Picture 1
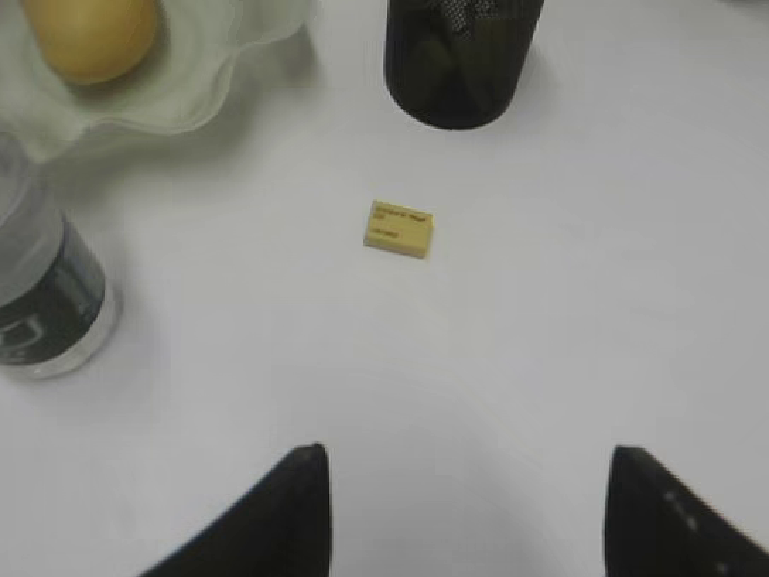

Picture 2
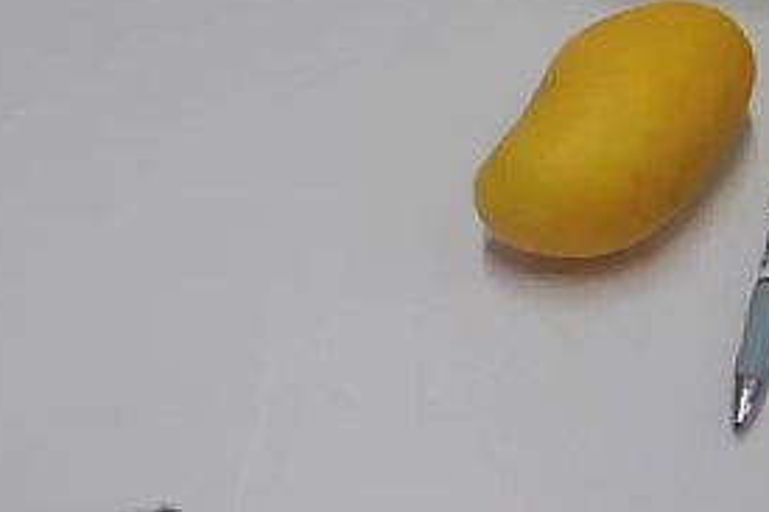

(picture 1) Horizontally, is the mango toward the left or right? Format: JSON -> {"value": "left"}
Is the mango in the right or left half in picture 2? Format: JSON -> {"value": "right"}
